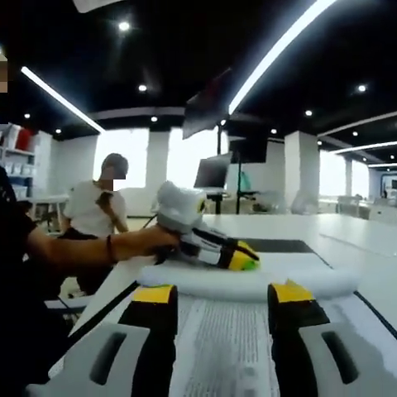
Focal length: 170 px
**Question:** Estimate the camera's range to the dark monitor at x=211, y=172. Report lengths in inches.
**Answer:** 43.3 in

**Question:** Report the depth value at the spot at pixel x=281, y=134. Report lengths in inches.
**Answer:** 176.7 in

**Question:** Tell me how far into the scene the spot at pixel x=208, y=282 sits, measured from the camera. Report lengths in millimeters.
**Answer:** 192 mm

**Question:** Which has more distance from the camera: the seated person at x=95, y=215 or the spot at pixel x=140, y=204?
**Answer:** The spot at pixel x=140, y=204

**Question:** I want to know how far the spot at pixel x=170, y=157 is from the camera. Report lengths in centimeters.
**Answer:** 469.3 cm

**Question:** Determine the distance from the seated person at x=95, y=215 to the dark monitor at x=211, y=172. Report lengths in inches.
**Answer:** 32.2 in

